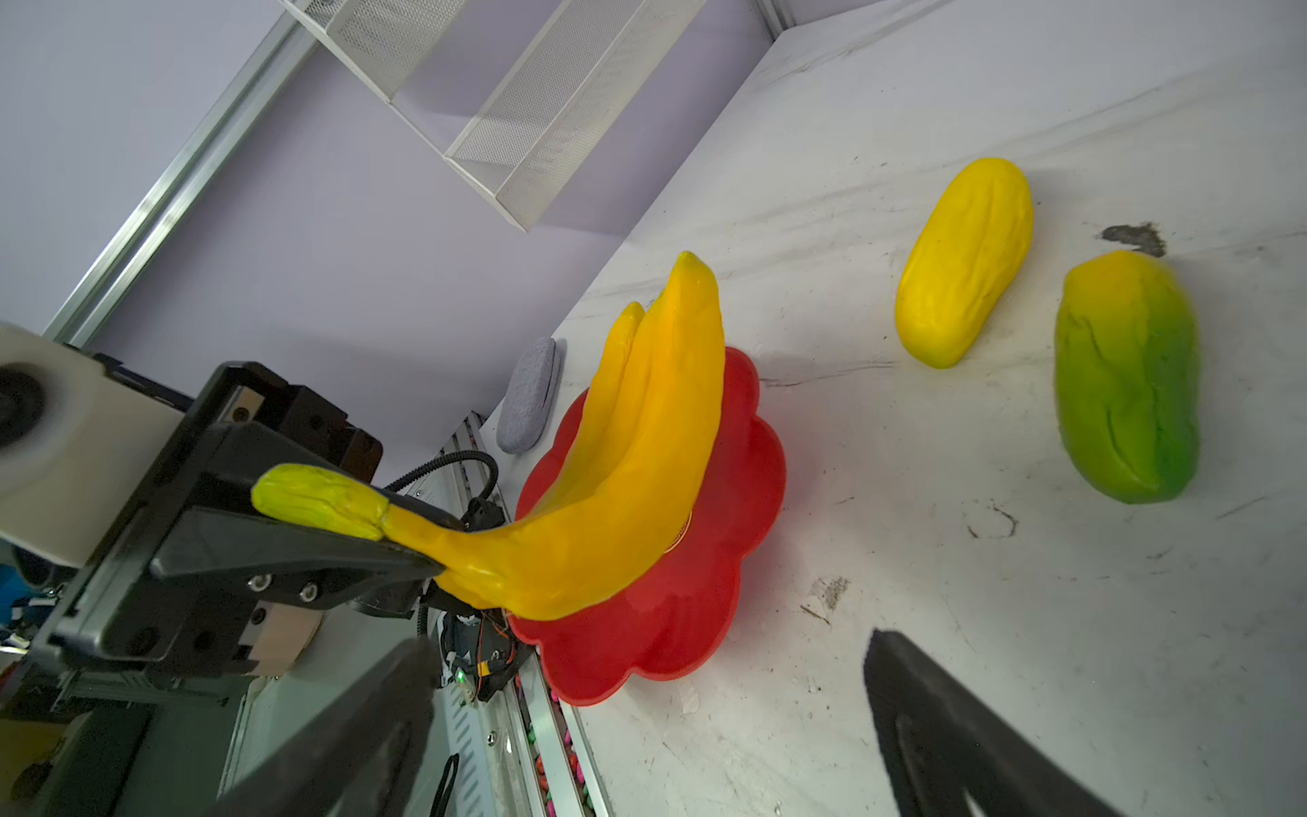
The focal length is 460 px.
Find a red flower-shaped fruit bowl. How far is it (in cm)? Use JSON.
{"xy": [655, 631], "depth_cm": 30.1}
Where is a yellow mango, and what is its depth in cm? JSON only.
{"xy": [973, 245], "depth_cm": 26.1}
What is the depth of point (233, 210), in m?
0.504
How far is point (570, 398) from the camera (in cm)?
55.0
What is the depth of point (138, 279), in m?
0.478
